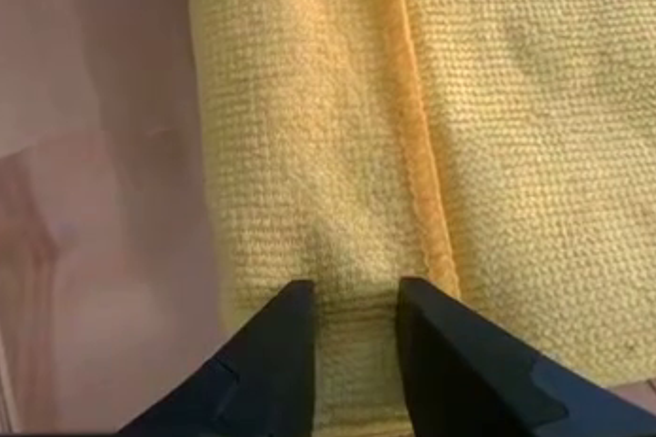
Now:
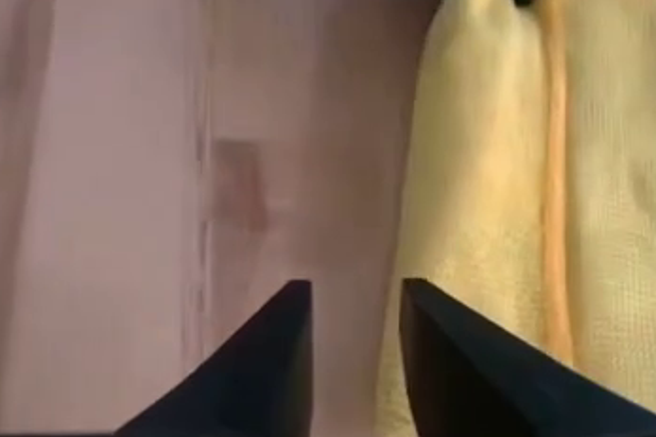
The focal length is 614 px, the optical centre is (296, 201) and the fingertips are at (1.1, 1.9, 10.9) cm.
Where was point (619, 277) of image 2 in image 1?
[510, 172]
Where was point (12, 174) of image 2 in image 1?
out of view
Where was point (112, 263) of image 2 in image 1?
out of view
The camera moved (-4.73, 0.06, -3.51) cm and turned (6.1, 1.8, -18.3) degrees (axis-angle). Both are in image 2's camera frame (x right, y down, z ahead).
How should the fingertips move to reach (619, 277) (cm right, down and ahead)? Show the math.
Same point in image 1: (510, 172)
Lens distortion: small
Without the rotation = (510, 172) rotated by (-6.1, -1.8, 18.3) degrees = (478, 302)
Shift in x = 478 − 619 = -141 px
Pixels from centre = 478 − 296 = 182 px
Depth = (focal length × move right − pixels from centre × move ahead) / shift = (614 × (-4.73) − 182 × (-3.51)) / (-141) = (-2904.22 − (-638.82)) / (-141) = -2265.4 / (-141) = 16.1 cm
Right of the camera = (x − centre x) × depth / focal length = (619 − 296) × 16.1 / 614 = 8.5 cm
Down from the camera = (y − centre y) × depth / focal length = (277 − 201) × 16.1 / 614 = 2.0 cm
From the fingertips = (right, down, depth) − fingertips = (8.5, 2.0, 16.1) − (1.1, 1.9, 10.9) = (7.4, 0.1, 5.2) cm
Would closing now pinch that exact spot? no
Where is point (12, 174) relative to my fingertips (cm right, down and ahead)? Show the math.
Same point in image 1: out of view, so can't triangulate
Depth ≈ 15.0 cm
Right of the camera = (x − centre x) × depth / focal length = (12 − 296) × 15.0 / 614 = -6.9 cm
Down from the camera = (y − centre y) × depth / focal length = (174 − 201) × 15.0 / 614 = -0.7 cm
From the fingertips = (right, down, depth) − fingertips = (-6.9, -0.7, 15.0) − (1.1, 1.9, 10.9) = (-8.0, -2.6, 4.1) cm
Would closing now pinch that exact spot? no
